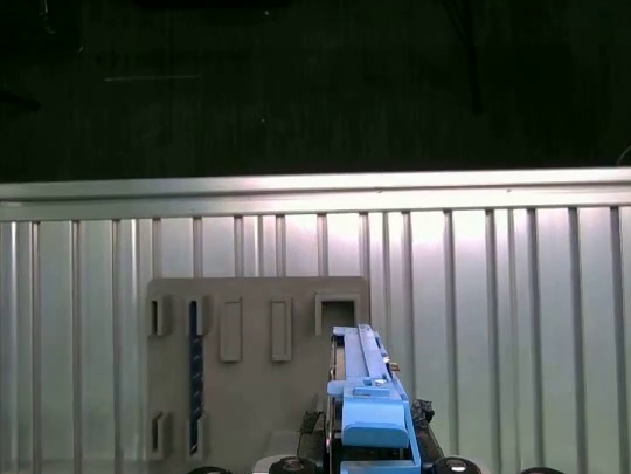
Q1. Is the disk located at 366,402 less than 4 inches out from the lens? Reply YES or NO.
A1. NO.

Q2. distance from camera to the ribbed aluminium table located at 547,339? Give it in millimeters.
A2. About 425 millimeters.

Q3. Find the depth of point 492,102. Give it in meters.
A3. About 1.228 meters.

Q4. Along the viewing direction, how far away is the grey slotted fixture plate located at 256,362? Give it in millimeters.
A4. About 428 millimeters.

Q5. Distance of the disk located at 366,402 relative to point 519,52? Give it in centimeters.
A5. About 133.2 centimeters.

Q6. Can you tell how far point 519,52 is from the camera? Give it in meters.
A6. About 1.229 meters.

